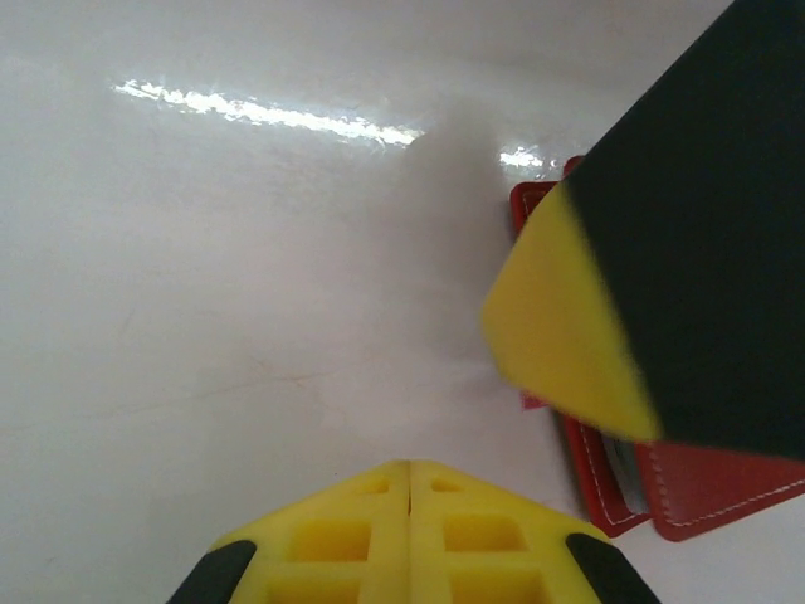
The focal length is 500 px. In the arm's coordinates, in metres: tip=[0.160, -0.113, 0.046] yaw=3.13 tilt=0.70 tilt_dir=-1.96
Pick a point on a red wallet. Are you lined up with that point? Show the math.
Red wallet: pixel (699, 490)
Going straight down, the gripper lands at: (370, 462)
Offset right in the image ≈ 0.086 m
Offset up in the image ≈ -0.009 m
Image right, in the arm's axes = (cos(yaw), sin(yaw)) = (cos(3.13), sin(3.13)) = (-1.000, 0.012)
Image up, in the arm's axes = (-sin(yaw), cos(yaw)) = (-0.012, -1.000)
Move = offset right × image right + offset up × image up = 0.086 × (-1.000, 0.012) + (-0.009) × (-0.012, -1.000) = (-0.086, 0.010) m
Goal = tip + move = (0.160, -0.113) + (-0.086, 0.010) = (0.074, -0.103) m
Distance to move = √((-0.086)² + 0.010²) = 0.087 m
Lined up (within 0.02 m)? 0.087 ≥ 0.02, so no
